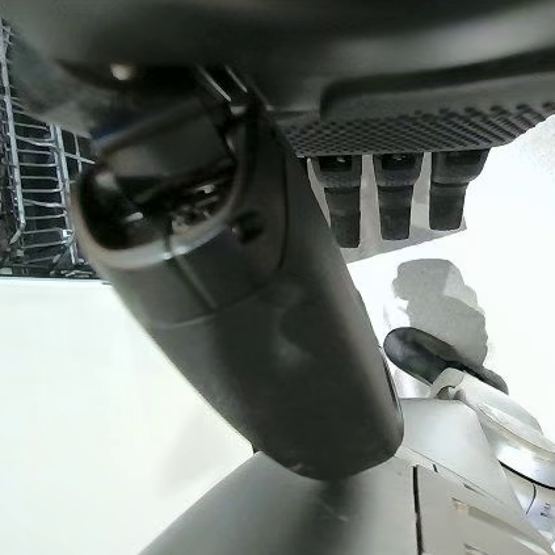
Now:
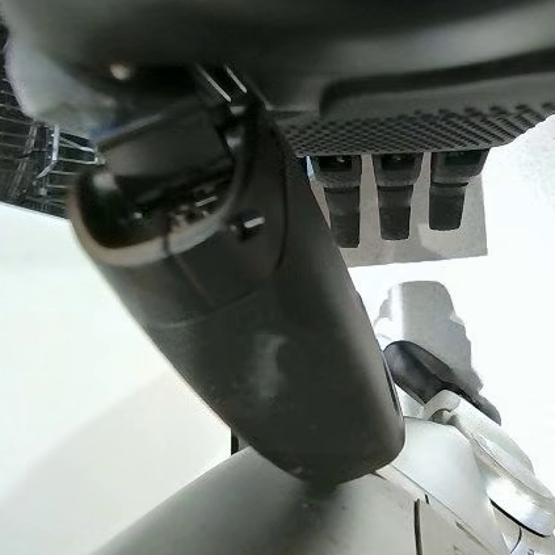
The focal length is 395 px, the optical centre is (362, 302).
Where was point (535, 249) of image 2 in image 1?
[512, 214]
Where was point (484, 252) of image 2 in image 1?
[463, 227]
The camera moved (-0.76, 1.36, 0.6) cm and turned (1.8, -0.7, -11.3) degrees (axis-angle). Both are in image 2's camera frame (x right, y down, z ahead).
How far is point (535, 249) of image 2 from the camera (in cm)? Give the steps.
Same point in image 1: (512, 214)
Lens distortion: small
Corrected for the turn = (512, 214) rotated by (-1.8, 0.7, 11.3) degrees = (530, 258)
Disparity in y = 258 - 249 = 9 px, too small to triangulate
Depth by eye ≈ 63.4 cm
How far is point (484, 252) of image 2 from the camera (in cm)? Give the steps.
Same point in image 1: (463, 227)
Lens distortion: small
Corrected for the turn = (463, 227) rotated by (-1.8, 0.7, 11.3) degrees = (479, 261)
Disparity in y = 261 - 252 = 9 px, too small to triangulate
Depth by eye ≈ 65.3 cm
